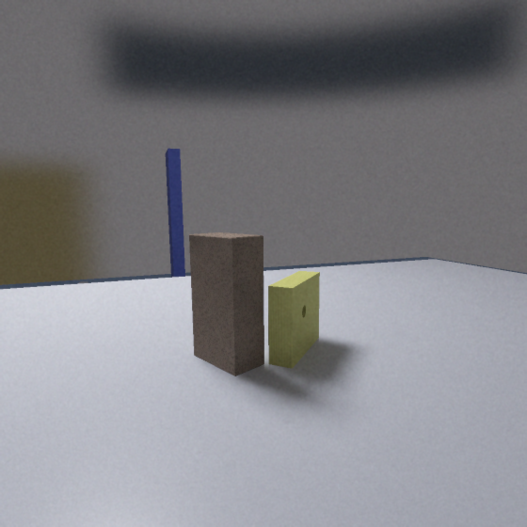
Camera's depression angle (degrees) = 9
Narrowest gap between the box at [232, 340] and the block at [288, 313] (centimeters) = 0.4
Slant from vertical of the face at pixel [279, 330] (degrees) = 0
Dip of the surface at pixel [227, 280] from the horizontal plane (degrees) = 90
